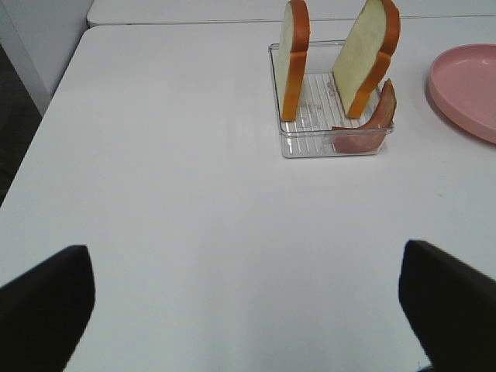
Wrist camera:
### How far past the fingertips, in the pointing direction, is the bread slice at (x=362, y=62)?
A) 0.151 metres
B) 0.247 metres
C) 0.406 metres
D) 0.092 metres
C) 0.406 metres

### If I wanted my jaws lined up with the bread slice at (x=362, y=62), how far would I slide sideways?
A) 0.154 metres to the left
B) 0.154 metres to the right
B) 0.154 metres to the right

